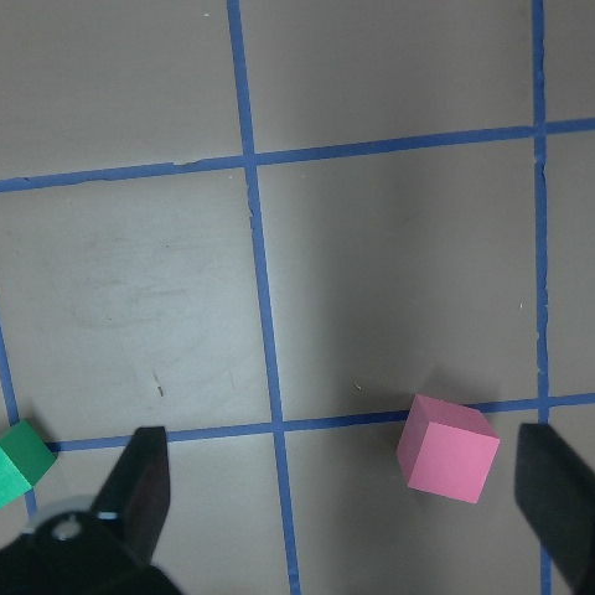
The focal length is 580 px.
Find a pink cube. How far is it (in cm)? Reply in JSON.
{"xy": [448, 445], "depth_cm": 45.6}
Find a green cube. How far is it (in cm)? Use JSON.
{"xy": [8, 467], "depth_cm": 47.4}
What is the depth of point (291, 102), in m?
0.464
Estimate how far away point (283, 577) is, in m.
0.548
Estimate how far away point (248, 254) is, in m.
0.488
